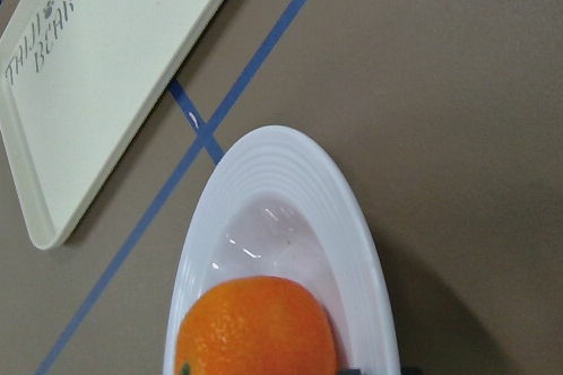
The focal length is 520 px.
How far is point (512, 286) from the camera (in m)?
0.206
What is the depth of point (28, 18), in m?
0.537
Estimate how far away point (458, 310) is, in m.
0.217
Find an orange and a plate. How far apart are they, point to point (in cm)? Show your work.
Orange: at (256, 332), depth: about 18.6 cm
Plate: at (278, 212), depth: about 22.6 cm
Gap in the image plane: about 3.5 cm
Depth gap = 22.6 - 18.6 = 4.0 cm
Straight-line distance = sqrt(gap in the image plane^2 + depth gap^2) = sqrt(3.5^2 + 4.0^2) = 5.3 cm
